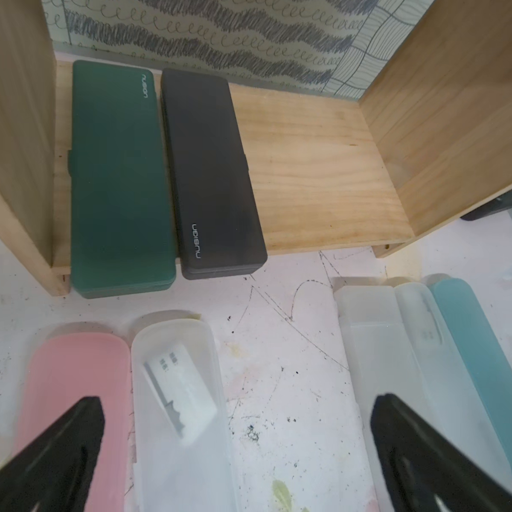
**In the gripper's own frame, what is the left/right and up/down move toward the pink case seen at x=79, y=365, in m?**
Aligning the claw with the pink case seen at x=79, y=365 in gripper coordinates takes 0.128 meters left and 0.096 meters down.

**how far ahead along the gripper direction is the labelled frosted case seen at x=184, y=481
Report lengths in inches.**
Roughly 2.7 inches.

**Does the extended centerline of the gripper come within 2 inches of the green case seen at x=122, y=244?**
nope

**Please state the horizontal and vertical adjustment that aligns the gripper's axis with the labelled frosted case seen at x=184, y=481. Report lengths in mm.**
To center the labelled frosted case seen at x=184, y=481 on the tool axis, the gripper moves 44 millimeters left and 179 millimeters down.

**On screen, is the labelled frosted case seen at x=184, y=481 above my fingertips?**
Nope.

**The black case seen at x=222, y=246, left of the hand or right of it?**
That's left.

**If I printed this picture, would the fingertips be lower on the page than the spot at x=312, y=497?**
Nope.

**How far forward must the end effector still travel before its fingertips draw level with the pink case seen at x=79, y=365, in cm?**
That'd be 10.6 centimeters.

